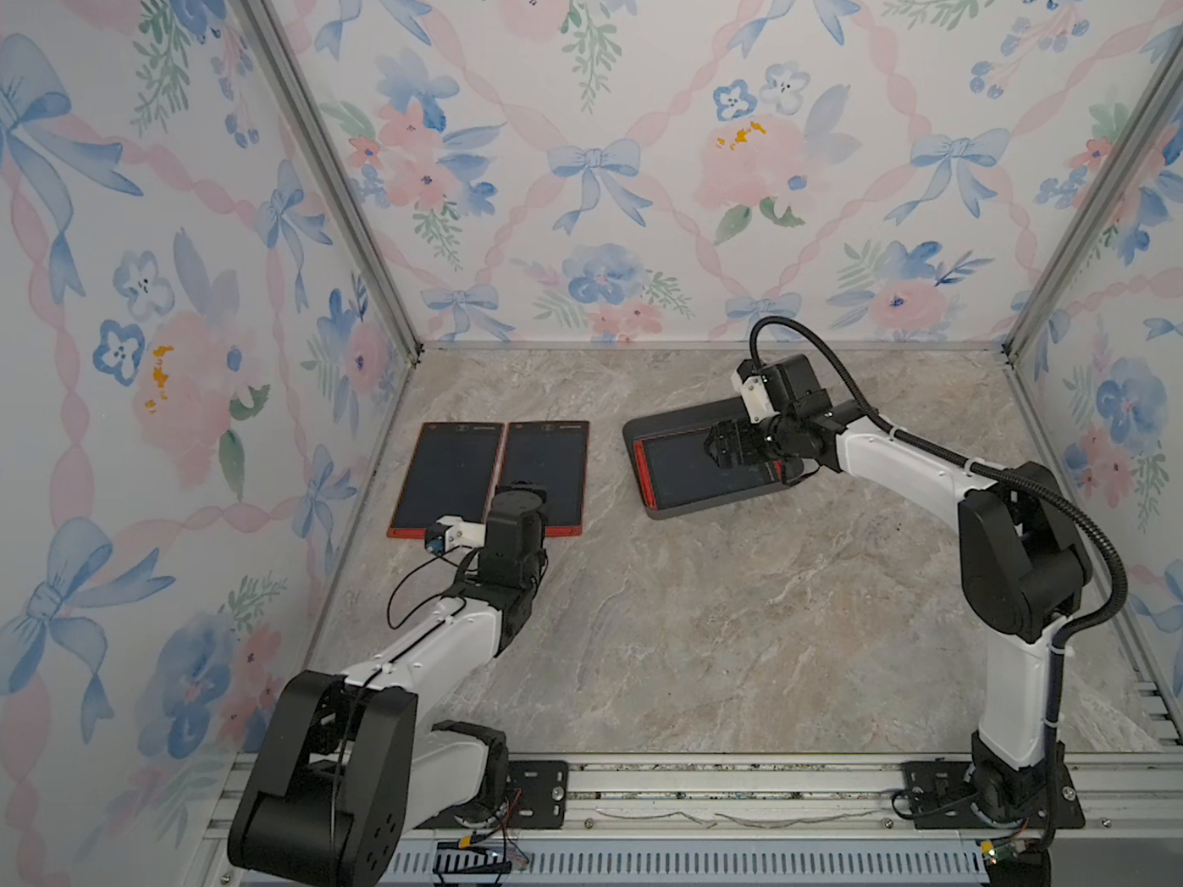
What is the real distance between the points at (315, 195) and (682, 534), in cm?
76.3
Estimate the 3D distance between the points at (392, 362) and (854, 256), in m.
0.88
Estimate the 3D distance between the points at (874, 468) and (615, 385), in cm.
61.2
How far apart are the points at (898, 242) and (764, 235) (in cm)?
23.6
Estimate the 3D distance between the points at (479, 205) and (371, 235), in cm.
20.0
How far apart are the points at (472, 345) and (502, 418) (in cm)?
20.9
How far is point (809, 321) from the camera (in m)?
1.23
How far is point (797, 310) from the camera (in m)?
1.21
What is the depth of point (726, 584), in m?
0.93
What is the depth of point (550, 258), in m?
1.11
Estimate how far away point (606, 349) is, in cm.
123.8
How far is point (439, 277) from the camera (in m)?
1.14
